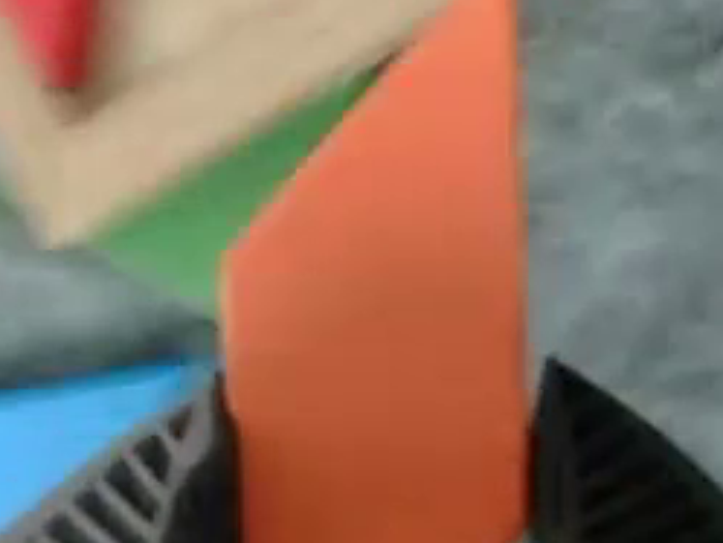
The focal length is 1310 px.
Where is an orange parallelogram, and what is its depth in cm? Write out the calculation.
Pixel: (390, 222)
Edges: (226, 388), (525, 378)
Size in the image = sqrt((525 - 226)^2 + (388 - 378)^2) = 299 px
Physical size: about 2.7 cm
Depth = focal length * physical size / size in the image = 1310 * 2.7 / 299 = 11.8 cm
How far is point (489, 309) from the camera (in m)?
0.116
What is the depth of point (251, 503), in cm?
12.0
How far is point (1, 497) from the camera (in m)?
0.171
